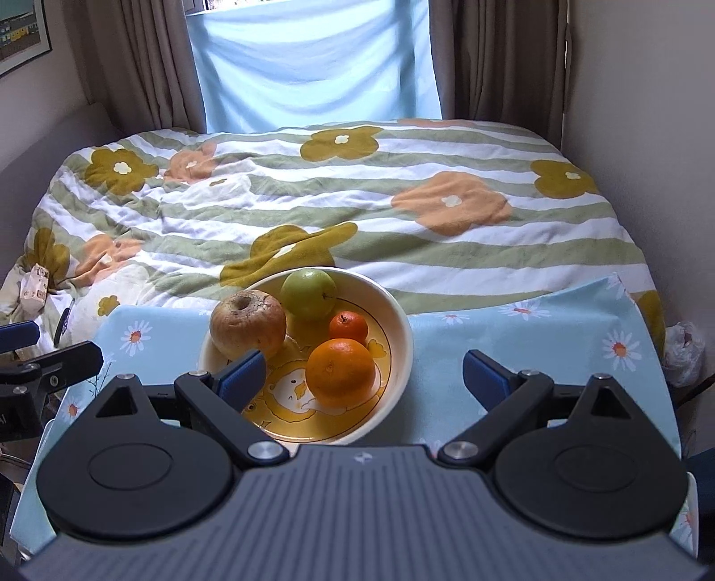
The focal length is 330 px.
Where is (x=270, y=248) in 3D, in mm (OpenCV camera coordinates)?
(-208, -65, 741)

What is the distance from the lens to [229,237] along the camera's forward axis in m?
0.792

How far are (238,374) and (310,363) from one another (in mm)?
167

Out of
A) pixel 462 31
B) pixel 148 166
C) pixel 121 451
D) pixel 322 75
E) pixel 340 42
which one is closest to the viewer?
pixel 121 451

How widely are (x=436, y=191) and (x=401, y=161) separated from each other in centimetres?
18.7

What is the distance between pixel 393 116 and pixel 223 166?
82.4cm

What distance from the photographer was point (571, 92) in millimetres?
981

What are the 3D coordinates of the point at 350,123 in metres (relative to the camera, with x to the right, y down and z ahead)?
(-0.046, -0.589, 1.186)

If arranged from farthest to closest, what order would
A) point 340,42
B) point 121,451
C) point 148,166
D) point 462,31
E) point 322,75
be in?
point 322,75 > point 340,42 > point 148,166 > point 462,31 > point 121,451

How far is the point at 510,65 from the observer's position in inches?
41.21

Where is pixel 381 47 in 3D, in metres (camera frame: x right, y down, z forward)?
(0.087, -1.004, 1.208)

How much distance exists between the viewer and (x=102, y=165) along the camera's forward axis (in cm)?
94.1

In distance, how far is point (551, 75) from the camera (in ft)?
3.286

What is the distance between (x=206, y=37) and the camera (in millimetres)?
1140

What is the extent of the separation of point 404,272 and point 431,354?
338mm

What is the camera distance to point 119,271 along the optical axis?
72.2 centimetres

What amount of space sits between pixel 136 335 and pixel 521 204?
33.10 inches

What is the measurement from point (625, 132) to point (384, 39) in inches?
40.75

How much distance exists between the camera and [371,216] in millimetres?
770

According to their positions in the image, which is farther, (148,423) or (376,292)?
(376,292)

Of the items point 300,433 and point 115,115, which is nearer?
point 300,433

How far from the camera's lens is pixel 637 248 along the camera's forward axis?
570mm

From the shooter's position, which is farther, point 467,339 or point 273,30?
point 273,30
